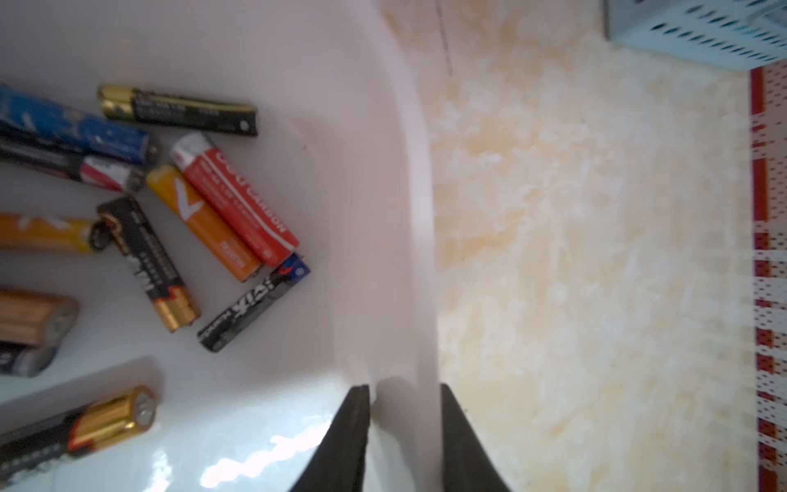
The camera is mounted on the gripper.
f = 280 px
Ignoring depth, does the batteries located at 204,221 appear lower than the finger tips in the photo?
No.
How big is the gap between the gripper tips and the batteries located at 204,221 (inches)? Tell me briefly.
The gap is 3.5 inches.
